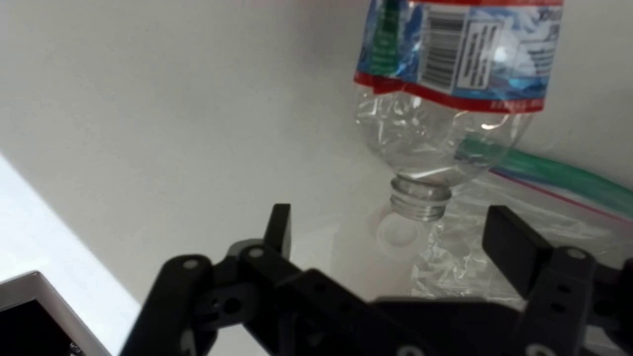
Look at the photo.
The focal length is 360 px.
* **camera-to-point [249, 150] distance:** 20cm
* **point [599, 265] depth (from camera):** 12cm
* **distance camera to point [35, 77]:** 19cm
